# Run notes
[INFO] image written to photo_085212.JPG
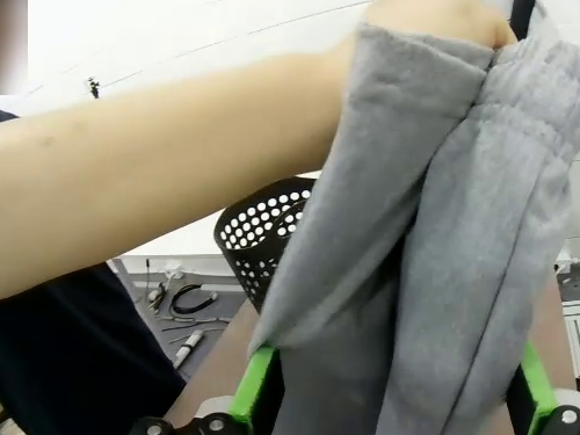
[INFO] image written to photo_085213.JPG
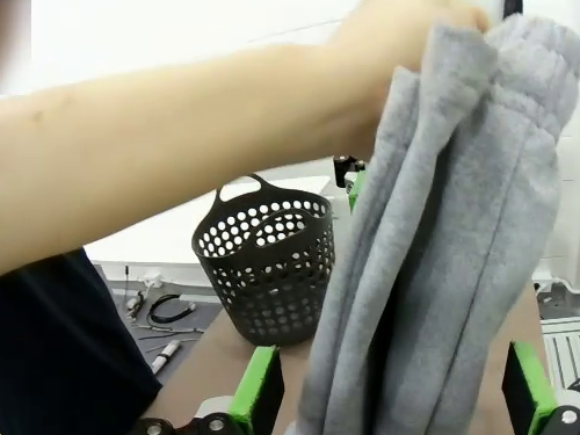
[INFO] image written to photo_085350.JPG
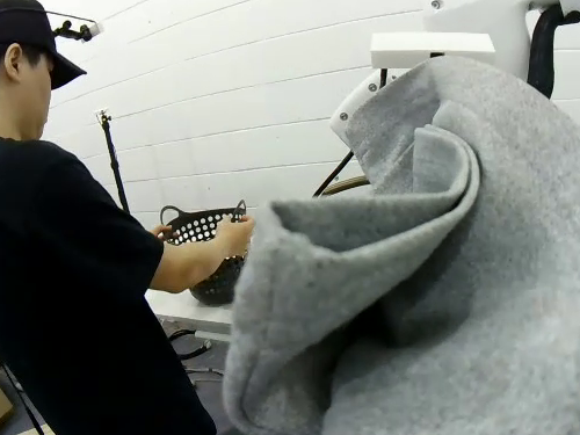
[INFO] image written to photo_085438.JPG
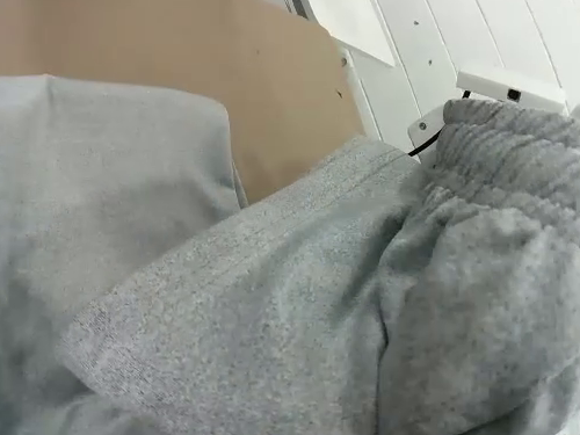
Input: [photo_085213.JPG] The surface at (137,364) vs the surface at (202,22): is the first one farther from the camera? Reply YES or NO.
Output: NO.
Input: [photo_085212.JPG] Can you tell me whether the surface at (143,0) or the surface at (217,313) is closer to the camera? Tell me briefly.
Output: Should be the surface at (143,0).
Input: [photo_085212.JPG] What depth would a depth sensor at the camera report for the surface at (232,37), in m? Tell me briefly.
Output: Roughly 1.77 m from the viewpoint.
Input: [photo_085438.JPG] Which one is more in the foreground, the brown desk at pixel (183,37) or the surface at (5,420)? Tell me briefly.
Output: The surface at (5,420), I think.
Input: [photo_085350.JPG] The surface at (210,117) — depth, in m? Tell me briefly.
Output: I'd estimate 1.91 m.
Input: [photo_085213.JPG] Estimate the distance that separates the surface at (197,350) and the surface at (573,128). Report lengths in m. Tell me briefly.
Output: The distance is about 1.56 m.
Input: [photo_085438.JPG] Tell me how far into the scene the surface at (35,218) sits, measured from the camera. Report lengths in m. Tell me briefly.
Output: 0.21 m from the camera.
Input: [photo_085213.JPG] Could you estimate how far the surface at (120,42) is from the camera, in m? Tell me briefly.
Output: Approximately 1.94 m.
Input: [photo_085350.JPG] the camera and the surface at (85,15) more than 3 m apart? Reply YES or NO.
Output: NO.
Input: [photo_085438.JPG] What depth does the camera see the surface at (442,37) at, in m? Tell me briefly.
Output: I'd say 1.43 m.
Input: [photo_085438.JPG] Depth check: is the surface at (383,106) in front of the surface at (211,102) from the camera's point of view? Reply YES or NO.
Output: NO.
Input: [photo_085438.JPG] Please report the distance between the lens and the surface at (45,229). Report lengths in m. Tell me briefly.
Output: I'd say 0.22 m.
